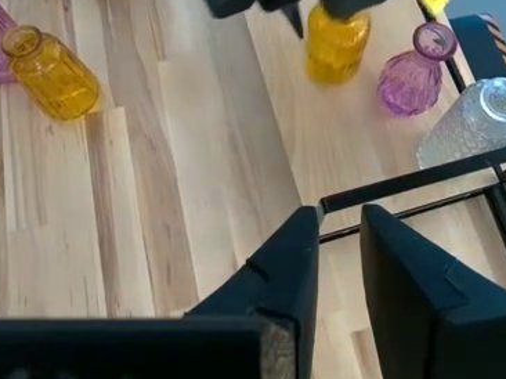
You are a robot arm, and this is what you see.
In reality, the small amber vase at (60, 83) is 6 centimetres wide.
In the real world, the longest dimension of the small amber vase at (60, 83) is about 11 centimetres.
